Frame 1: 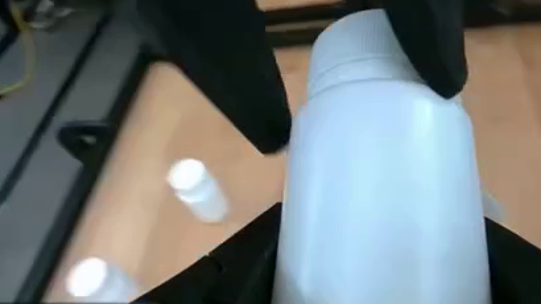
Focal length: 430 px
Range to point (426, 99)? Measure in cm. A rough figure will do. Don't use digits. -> Nine centimetres.
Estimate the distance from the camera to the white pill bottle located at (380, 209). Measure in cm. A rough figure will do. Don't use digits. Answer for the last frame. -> Eight centimetres.
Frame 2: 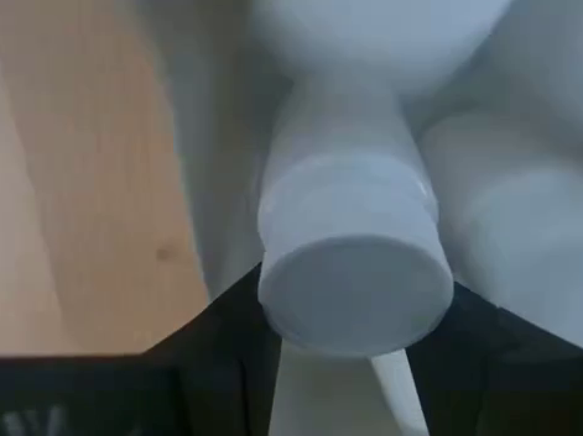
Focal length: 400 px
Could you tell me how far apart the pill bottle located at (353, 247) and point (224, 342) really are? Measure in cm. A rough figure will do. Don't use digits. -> Three centimetres.
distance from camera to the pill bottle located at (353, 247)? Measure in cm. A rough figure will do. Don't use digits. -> Seven centimetres.
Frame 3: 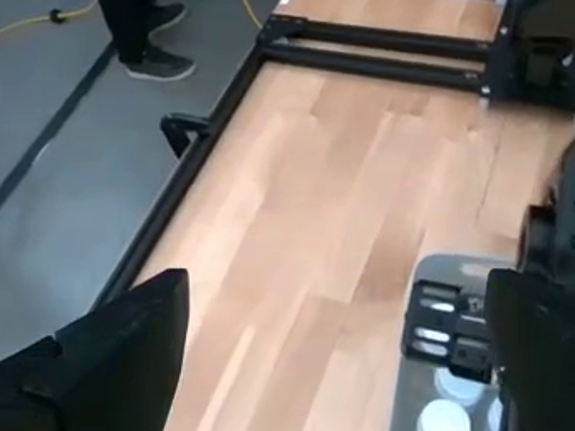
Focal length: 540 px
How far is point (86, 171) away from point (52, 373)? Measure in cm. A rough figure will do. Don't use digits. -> Two hundred seven centimetres.
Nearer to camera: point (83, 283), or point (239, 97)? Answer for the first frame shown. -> Point (239, 97).
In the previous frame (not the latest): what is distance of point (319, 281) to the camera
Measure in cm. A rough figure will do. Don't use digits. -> Seven centimetres.
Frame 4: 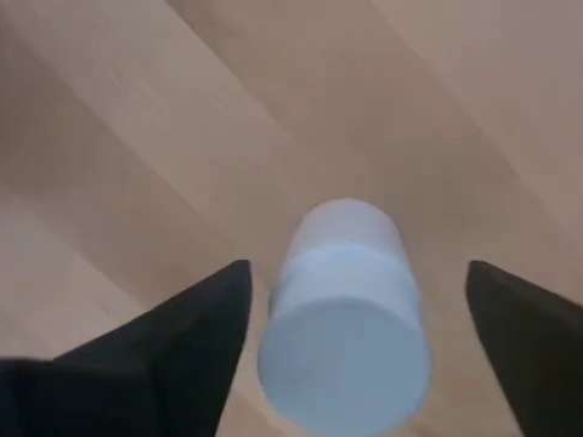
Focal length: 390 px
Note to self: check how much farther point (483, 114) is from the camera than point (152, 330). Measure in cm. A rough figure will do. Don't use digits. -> Six centimetres.
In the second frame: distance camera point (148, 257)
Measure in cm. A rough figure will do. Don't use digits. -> Seventeen centimetres.
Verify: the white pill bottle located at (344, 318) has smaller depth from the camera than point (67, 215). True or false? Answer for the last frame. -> True.
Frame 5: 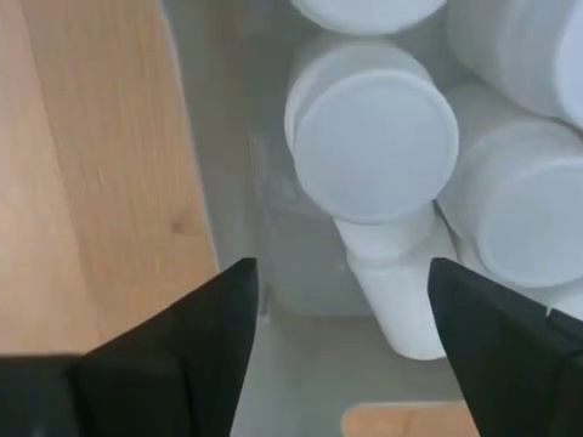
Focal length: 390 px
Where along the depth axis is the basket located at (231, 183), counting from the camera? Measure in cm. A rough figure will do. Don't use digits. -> Sixteen centimetres.
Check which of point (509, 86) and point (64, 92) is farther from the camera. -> Point (64, 92).
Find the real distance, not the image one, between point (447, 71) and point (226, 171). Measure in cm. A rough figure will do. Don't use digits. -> Nine centimetres.
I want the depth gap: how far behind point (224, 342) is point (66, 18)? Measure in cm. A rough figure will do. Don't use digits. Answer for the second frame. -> Seven centimetres.
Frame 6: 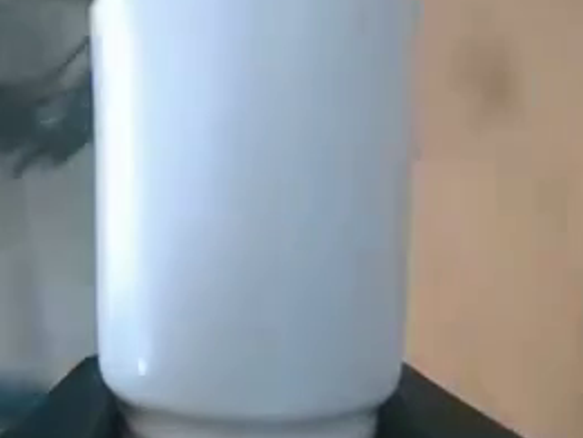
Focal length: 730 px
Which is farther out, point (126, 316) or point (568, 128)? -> Point (568, 128).
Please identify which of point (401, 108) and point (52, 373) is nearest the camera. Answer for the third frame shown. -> Point (52, 373).
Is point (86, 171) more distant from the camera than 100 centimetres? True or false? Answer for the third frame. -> True.
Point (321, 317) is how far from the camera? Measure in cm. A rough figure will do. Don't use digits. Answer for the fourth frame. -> Eight centimetres.
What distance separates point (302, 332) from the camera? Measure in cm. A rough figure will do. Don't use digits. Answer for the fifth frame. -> Nineteen centimetres.
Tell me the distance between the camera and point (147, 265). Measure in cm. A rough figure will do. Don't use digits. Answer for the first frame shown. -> Forty-seven centimetres.
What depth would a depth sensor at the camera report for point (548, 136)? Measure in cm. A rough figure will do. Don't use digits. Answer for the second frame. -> Thirteen centimetres.
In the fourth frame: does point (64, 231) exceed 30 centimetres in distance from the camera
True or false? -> False.
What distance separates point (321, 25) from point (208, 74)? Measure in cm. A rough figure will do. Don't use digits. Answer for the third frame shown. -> One hundred forty-seven centimetres.
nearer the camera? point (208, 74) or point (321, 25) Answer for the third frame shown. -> Point (321, 25).
